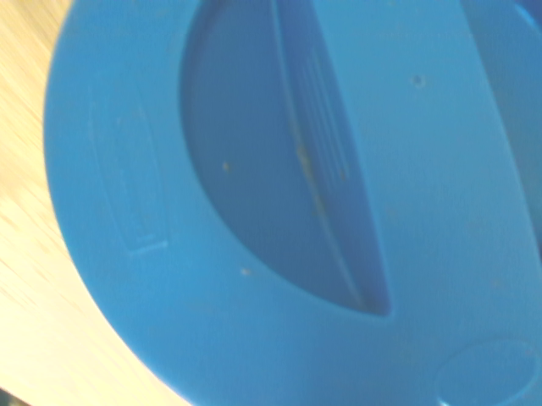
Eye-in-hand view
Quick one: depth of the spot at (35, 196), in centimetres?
35.1 centimetres
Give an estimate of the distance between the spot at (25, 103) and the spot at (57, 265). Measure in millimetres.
129 millimetres
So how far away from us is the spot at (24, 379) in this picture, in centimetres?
44.1 centimetres
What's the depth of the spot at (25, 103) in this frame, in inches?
12.4 inches
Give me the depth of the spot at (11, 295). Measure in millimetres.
390 millimetres
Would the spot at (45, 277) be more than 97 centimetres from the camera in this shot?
no
